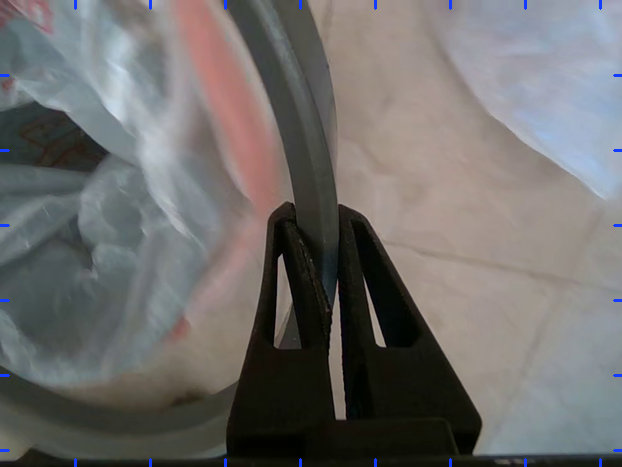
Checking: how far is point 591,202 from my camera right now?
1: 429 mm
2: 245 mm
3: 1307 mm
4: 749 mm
1
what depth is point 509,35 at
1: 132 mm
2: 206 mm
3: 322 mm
3
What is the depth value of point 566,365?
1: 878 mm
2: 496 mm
2
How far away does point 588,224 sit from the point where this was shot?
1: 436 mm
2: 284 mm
1
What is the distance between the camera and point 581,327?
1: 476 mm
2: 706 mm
1
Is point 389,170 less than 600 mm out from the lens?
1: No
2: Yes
2
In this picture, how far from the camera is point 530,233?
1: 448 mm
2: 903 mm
1
